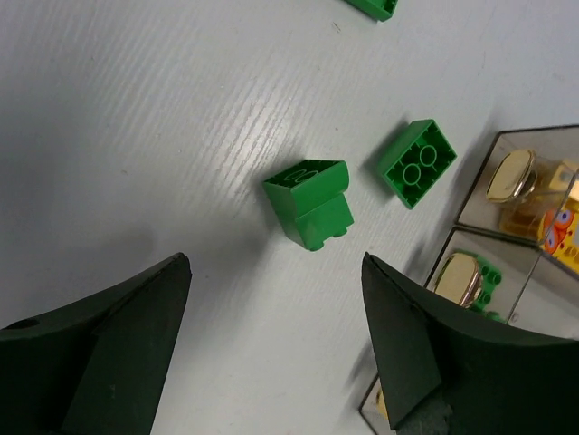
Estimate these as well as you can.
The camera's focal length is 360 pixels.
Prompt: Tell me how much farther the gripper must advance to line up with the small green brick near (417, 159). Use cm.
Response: 8.7 centimeters

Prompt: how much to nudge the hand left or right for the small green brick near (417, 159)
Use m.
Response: 0.084 meters to the right

